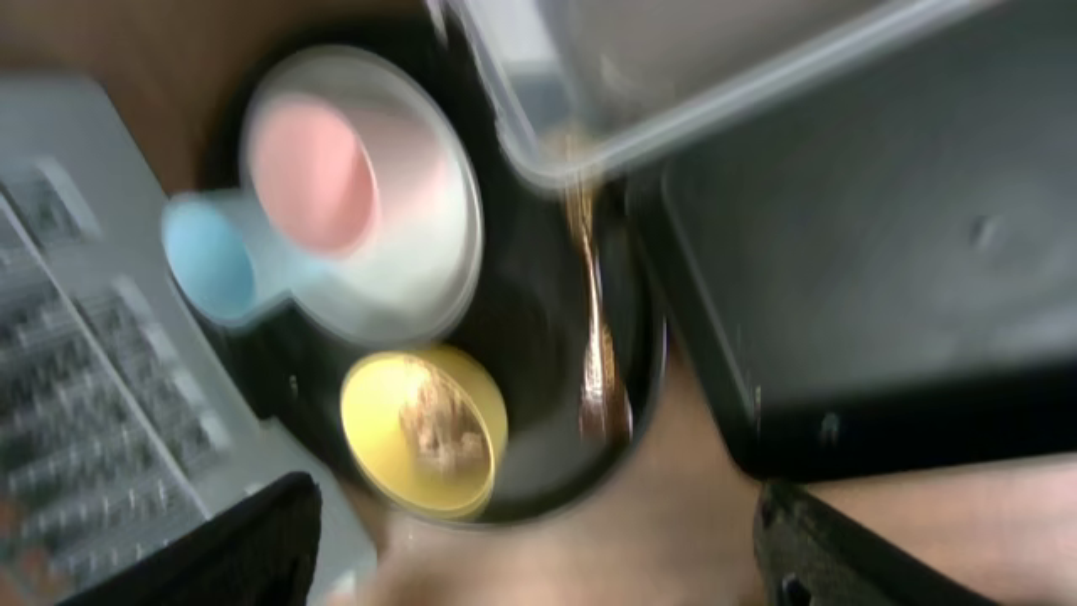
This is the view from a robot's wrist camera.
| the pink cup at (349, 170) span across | 3 inches |
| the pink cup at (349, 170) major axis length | 4 inches |
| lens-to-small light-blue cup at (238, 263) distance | 13 inches |
